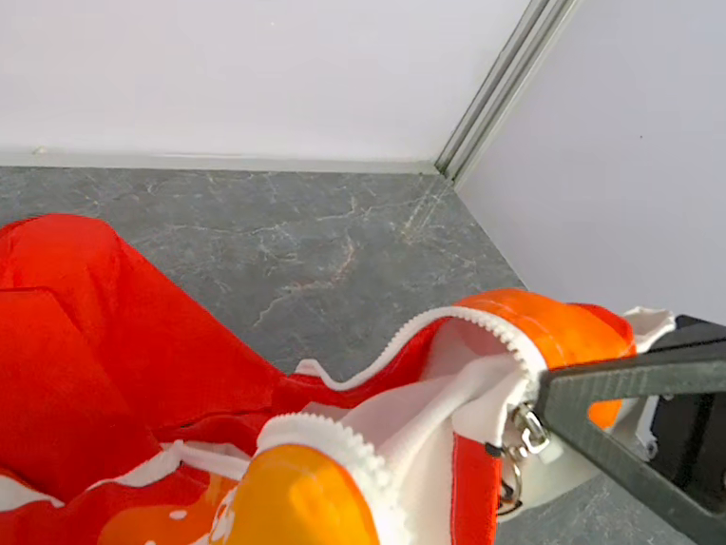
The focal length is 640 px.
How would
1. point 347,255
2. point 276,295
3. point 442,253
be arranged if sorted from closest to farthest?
1. point 276,295
2. point 347,255
3. point 442,253

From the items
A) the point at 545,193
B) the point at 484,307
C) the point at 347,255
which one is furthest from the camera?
the point at 545,193

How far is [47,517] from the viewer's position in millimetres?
314

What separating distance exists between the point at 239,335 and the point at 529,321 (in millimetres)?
359

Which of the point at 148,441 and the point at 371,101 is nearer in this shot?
the point at 148,441

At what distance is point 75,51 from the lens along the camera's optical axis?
539 millimetres

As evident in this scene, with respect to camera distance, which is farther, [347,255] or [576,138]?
[576,138]

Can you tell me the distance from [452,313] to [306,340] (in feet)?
1.177

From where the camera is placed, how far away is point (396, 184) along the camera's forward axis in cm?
79.5

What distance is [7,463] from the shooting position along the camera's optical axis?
14.11 inches

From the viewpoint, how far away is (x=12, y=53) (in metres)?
0.513

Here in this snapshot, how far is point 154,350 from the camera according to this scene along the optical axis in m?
0.453

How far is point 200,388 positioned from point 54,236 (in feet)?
0.464

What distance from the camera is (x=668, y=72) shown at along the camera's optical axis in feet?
2.230

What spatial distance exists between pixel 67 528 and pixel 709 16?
697 mm

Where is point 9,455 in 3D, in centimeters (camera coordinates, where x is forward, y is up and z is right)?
(35.7, -9.6, -19.9)

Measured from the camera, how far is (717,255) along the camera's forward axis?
652mm

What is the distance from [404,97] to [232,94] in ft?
0.754

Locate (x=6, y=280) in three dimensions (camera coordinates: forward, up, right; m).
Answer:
(0.416, -0.005, -0.233)

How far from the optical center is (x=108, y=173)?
58.3 cm

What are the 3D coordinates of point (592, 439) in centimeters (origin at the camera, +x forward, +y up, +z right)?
(19.5, -4.7, 7.0)

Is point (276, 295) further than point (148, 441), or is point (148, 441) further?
point (276, 295)

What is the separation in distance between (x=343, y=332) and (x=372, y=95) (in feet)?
0.988
